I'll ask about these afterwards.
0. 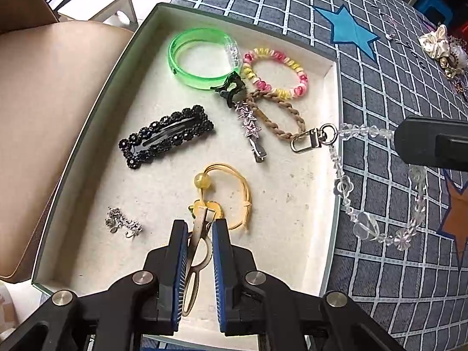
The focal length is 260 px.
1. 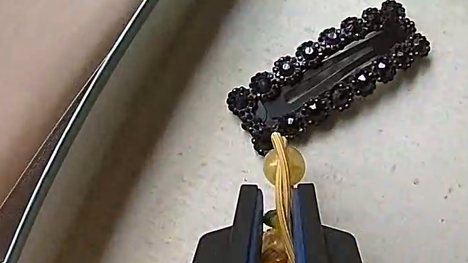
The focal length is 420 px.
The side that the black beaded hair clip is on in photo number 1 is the right.
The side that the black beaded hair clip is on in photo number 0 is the left.
